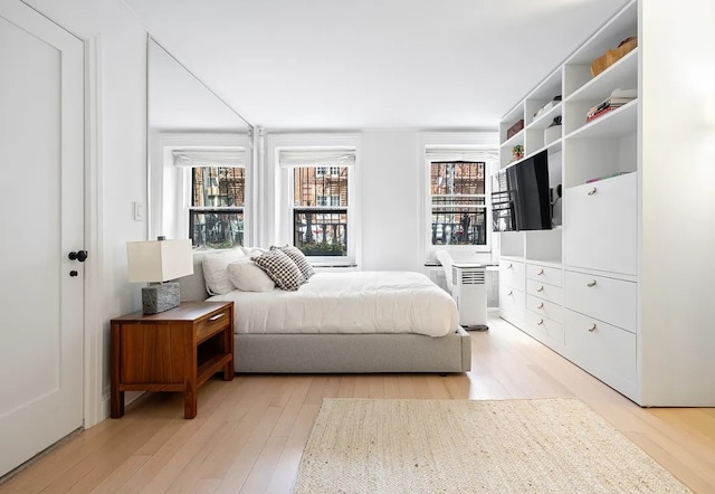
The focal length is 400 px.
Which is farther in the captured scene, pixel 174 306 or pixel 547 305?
pixel 547 305

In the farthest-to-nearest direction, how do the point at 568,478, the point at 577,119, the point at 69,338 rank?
1. the point at 577,119
2. the point at 69,338
3. the point at 568,478

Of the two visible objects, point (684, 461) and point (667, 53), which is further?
point (667, 53)

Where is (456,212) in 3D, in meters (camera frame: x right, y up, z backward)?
(1.35, 0.47, -5.48)

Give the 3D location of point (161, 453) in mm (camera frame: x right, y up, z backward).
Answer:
(-921, -968, -1881)

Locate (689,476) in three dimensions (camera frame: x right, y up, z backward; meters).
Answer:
(1.38, -0.95, -1.67)

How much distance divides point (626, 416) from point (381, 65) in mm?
3003

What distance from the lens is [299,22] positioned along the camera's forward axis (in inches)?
107

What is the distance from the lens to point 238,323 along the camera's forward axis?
2949 mm

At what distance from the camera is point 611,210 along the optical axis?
2.68m

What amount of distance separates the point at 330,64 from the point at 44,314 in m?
2.64

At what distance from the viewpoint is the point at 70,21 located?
2055mm

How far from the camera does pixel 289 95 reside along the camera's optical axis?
4016 mm

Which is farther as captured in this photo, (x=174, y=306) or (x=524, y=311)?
(x=524, y=311)

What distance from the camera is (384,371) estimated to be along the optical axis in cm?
291

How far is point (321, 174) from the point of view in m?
5.49

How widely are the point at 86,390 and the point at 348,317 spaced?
1.60m

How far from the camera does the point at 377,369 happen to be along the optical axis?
9.50ft

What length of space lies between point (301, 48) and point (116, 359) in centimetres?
246

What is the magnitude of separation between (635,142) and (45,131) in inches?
153

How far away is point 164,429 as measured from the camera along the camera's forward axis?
6.96 ft

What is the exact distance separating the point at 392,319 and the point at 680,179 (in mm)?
1959

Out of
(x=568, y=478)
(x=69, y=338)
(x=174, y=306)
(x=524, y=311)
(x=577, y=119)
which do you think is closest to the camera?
(x=568, y=478)
